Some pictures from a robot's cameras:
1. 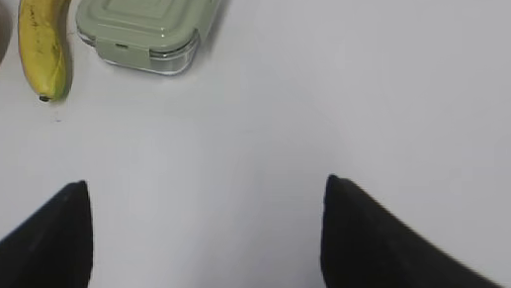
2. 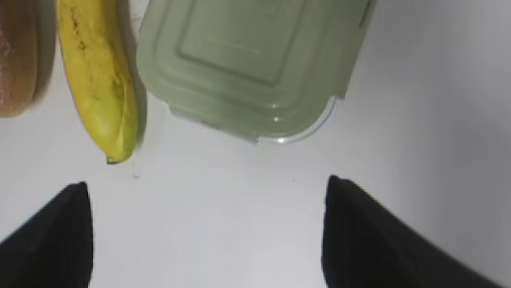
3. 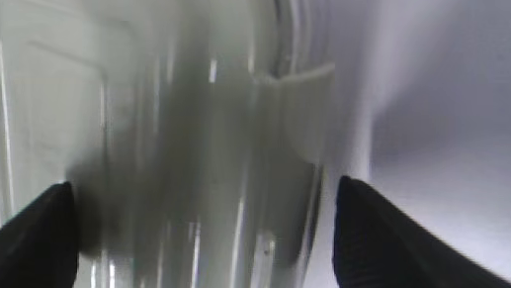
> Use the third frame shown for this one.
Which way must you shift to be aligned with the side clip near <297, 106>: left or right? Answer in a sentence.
For the side clip near <297, 106>, it's right.
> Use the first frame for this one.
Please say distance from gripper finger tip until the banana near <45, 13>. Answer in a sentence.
Distance is 0.36m.
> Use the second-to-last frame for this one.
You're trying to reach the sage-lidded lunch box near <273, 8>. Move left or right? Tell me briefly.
Confirmed: right.
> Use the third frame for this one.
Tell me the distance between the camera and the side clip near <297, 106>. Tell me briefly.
0.09m from the camera.
